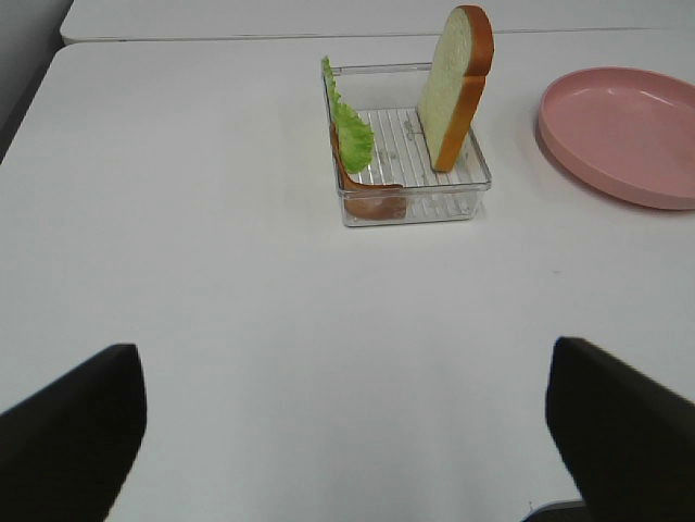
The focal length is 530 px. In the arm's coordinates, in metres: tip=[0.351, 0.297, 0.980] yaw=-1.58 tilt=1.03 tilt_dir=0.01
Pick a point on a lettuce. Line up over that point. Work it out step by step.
Lettuce: at (355, 136)
Spot straight below the gripper: below the image
Offset right in the image: about 0.008 m
Offset up in the image: about 0.345 m
Image right, in the arm's axes = (cos(yaw), sin(yaw)) = (cos(-1.58), sin(-1.58)) = (-0.009, -1.000)
Image up, in the arm's axes = (-sin(yaw), cos(yaw)) = (1.000, -0.009)
Move = offset right * image right + offset up * image up = 0.008 * (-0.009, -1.000) + 0.345 * (1.000, -0.009) = (0.345, -0.011) m
New position = tip + move = (0.351, 0.297) + (0.345, -0.011) = (0.696, 0.286) m
Length of the move = sqrt(0.345^2 + (-0.011)^2) = 0.345 m
Lined up already (within 0.02 m)? 0.345 >= 0.02, so no
